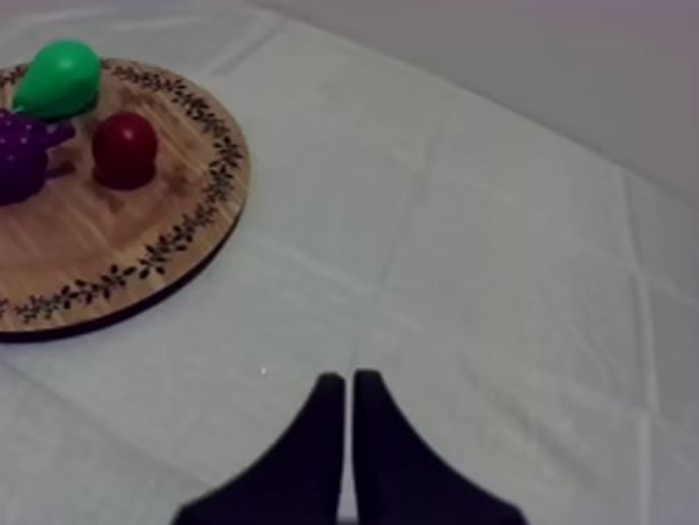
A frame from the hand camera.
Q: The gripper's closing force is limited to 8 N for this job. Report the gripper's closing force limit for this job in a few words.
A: 8 N
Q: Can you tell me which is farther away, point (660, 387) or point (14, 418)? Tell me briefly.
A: It would be point (660, 387).
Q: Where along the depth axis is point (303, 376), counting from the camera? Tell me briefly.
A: I'd say 29.3 cm.
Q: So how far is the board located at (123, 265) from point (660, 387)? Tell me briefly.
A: Estimated: 38.3 cm.
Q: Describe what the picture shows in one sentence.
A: A dark two-fingered gripper points over a surface covered in pale cloth, with a round board with a leafy border at the left holding green, red and purple objects.
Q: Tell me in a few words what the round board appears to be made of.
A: Light brown wood
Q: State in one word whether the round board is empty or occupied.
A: Occupied
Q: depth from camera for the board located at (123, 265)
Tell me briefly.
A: 30.7 cm.
